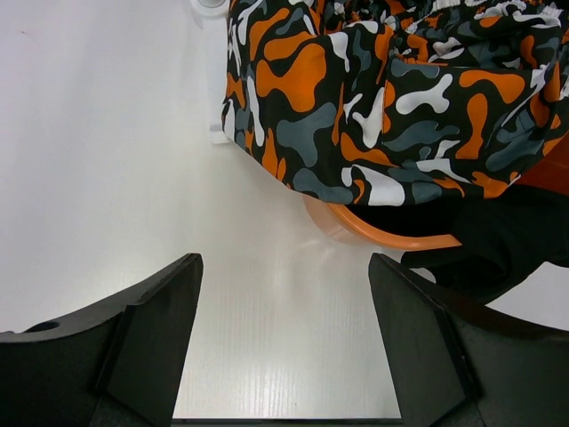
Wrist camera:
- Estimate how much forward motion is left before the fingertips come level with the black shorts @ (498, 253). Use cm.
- 4.8 centimetres
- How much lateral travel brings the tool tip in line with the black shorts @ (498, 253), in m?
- Right by 0.142 metres
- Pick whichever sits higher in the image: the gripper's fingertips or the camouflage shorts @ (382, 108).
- The camouflage shorts @ (382, 108)
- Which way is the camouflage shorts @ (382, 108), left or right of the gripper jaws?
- Right
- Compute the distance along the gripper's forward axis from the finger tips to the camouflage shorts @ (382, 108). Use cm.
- 14.8 centimetres
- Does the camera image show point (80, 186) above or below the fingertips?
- Above
